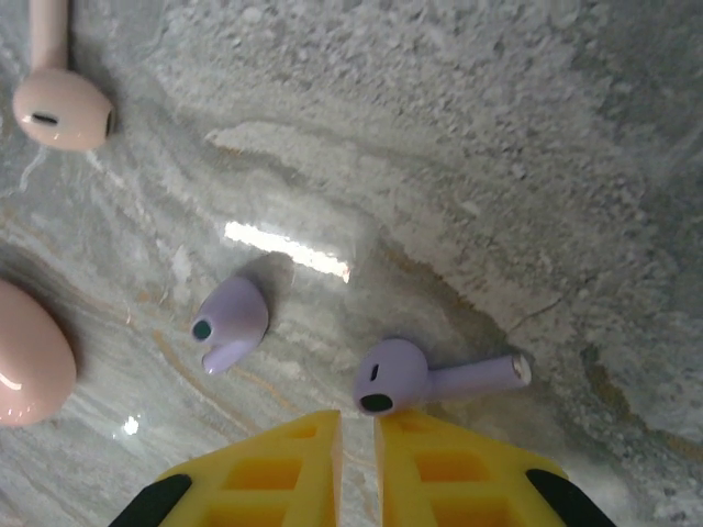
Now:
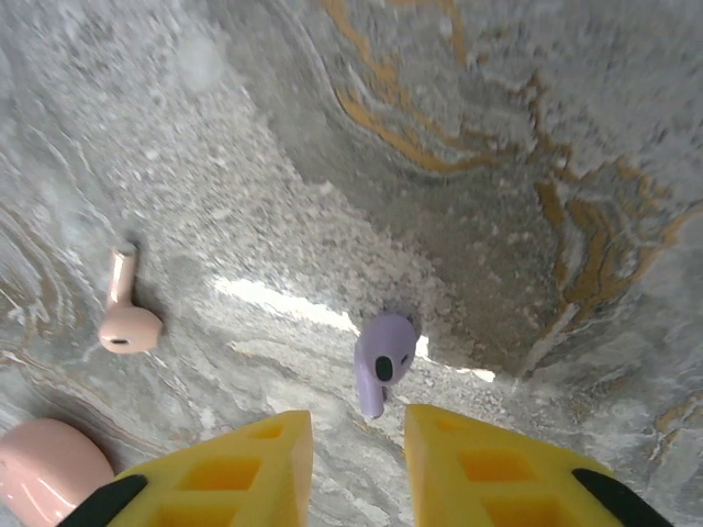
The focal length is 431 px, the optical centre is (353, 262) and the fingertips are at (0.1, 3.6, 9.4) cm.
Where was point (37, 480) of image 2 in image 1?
out of view
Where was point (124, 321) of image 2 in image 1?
[53, 88]
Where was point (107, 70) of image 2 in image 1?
out of view
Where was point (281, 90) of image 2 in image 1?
out of view
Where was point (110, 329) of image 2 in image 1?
[30, 97]
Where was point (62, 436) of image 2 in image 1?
[6, 301]
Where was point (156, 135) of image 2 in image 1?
out of view
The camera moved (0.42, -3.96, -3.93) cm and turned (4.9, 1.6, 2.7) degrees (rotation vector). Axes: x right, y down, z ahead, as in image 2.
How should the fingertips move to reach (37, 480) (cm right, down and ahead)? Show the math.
Match in image 1: out of view, so can't triangulate
Depth by eye ≈ 14.9 cm
Right of the camera ≈ -11.1 cm
Down from the camera ≈ 7.6 cm
Offset = (right, down, depth) - fingertips = (-11.1, 7.6, 14.9) - (0.1, 3.6, 9.4) = (-11.2, 4.0, 5.5) cm
Would the fingertips close on that exact spot? no
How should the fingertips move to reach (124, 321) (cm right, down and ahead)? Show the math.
Match in image 1: (53, 88)
Lens distortion: small
Without the rotation = (53, 88) rotated by (-4.9, -1.6, -2.7) degrees = (37, 141)
Parallax in y = 141 - 321 = -180 px
Pixels from centre = 141 - 262 = -121 px
Depth = (focal length · move down - pixels from centre · move ahead) / parallax = (431 · (-3.96) - (-121) · (-3.93)) / (-180) = (-1706.76 - 475.53) / (-180) = -2182.29 / (-180) = 12.1 cm
Right of the camera = (x - centre x) · depth / focal length = (124 - 353) · 12.1 / 431 = -6.4 cm
Down from the camera = (y - centre y) · depth / focal length = (321 - 262) · 12.1 / 431 = 1.7 cm
Offset = (right, down, depth) - fingertips = (-6.4, 1.7, 12.1) - (0.1, 3.6, 9.4) = (-6.5, -1.9, 2.7) cm
Would the fingertips close on that exact spot? no
